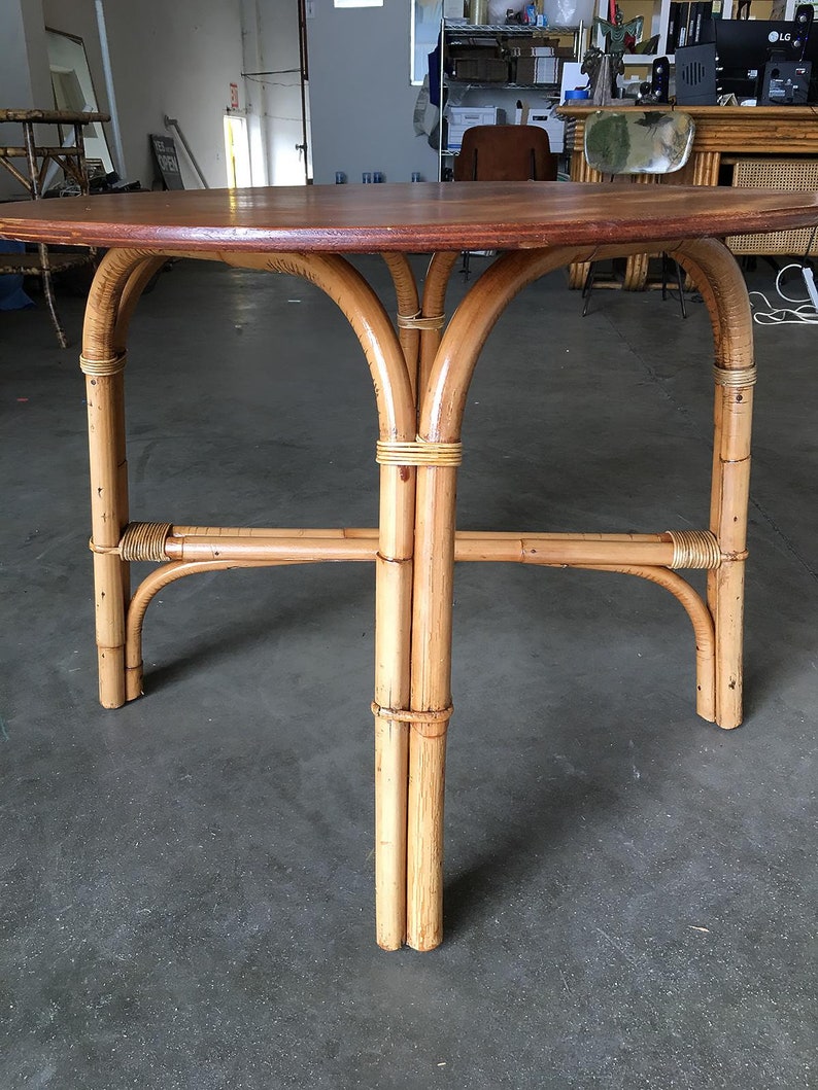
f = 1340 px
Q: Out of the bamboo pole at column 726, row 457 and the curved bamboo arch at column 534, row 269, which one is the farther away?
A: bamboo pole
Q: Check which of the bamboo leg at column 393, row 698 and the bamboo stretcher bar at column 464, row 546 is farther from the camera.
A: bamboo stretcher bar
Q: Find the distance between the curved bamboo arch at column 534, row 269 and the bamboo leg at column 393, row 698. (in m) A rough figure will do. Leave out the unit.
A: 0.5
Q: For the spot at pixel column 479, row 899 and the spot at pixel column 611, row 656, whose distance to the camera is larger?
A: spot at pixel column 611, row 656
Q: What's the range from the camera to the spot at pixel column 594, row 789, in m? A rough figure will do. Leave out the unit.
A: 2.0
